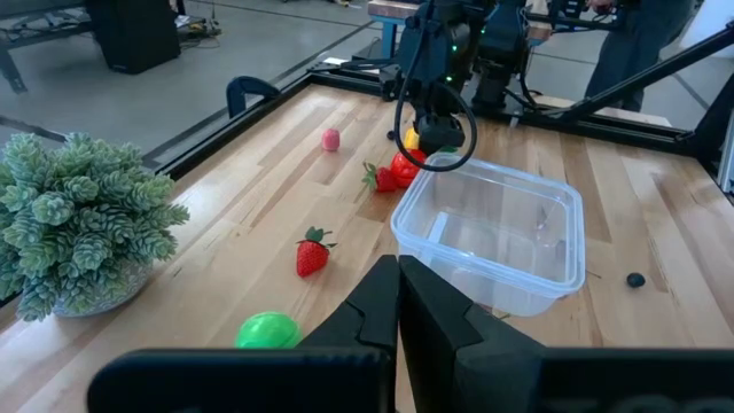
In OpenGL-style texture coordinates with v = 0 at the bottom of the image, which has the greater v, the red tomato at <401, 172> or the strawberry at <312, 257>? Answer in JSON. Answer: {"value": "the red tomato"}
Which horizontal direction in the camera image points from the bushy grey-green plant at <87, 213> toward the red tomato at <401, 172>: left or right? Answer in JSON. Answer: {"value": "right"}
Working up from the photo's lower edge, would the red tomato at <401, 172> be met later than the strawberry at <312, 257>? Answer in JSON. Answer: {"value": "yes"}
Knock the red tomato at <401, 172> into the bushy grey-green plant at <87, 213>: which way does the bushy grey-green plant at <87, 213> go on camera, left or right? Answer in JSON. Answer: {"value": "left"}
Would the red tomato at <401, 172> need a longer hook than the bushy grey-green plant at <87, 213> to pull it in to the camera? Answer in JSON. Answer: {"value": "yes"}
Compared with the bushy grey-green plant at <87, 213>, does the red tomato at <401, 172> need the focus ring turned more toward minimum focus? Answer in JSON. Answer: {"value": "no"}
